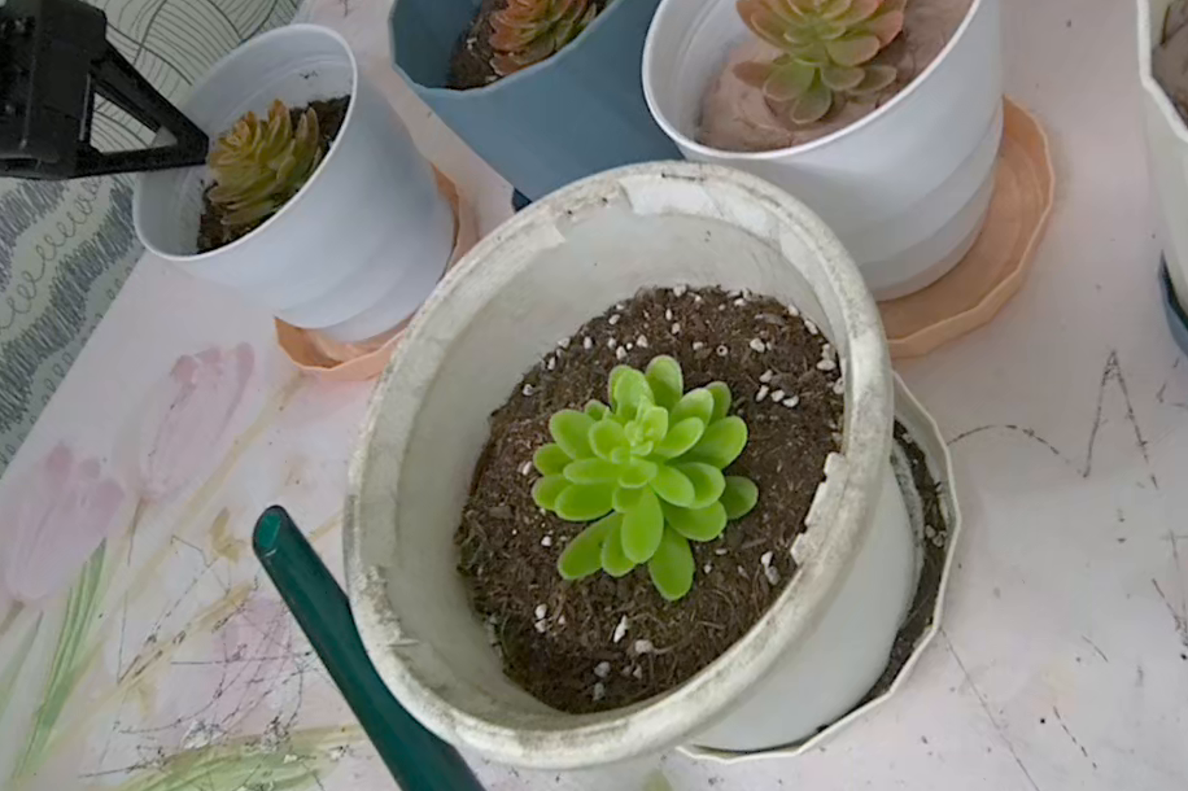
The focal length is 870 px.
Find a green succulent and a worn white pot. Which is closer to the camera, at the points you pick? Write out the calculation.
Green succulent: pixel (637, 457), depth ≈ 24.9 cm
Worn white pot: pixel (654, 223), depth ≈ 27.9 cm
Comparison: 24.9 < 27.9
Answer: green succulent
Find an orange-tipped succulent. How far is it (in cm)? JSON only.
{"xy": [828, 8], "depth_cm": 29.9}
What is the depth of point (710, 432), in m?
0.250
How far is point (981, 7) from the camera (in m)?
0.270
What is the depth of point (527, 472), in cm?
28.7
